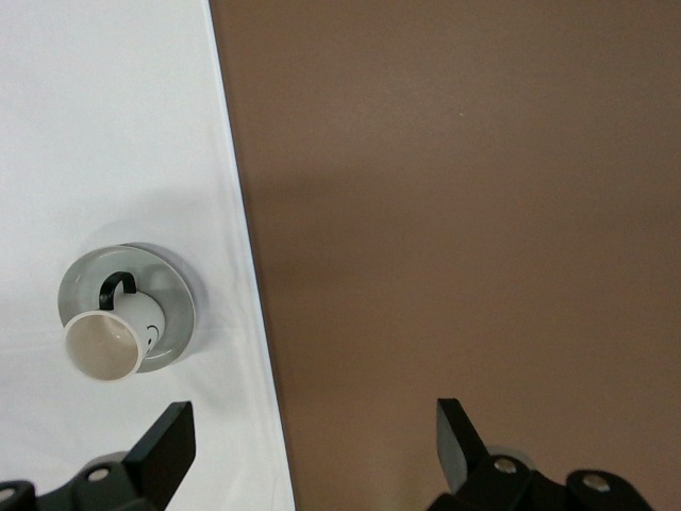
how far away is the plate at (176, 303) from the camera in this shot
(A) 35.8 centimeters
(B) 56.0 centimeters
(B)
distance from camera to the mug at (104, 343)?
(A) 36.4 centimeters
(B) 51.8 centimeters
(B)
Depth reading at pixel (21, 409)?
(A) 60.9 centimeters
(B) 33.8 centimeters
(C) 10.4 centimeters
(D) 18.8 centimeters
(A)
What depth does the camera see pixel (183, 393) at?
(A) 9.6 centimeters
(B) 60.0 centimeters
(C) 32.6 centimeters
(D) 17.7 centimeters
(B)
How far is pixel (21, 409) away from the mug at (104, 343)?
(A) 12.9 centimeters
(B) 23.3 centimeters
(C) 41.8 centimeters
(B)
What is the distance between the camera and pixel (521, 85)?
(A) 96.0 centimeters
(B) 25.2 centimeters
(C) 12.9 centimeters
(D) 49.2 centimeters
(D)
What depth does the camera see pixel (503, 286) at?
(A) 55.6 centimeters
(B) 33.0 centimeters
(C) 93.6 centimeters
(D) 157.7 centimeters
(A)
